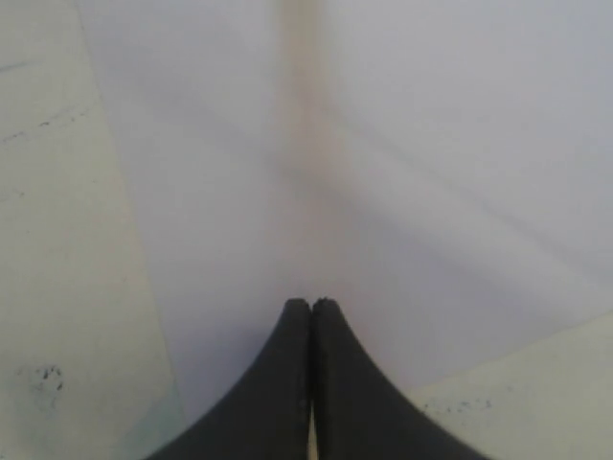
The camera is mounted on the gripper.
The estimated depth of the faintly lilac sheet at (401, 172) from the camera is 147 millimeters.
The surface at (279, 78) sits 151 millimeters from the camera.
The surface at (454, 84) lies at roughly 161 millimeters from the camera.
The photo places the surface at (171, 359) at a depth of 121 millimeters.
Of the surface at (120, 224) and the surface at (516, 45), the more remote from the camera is the surface at (516, 45).
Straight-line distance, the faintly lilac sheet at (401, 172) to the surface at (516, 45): 69 millimeters.
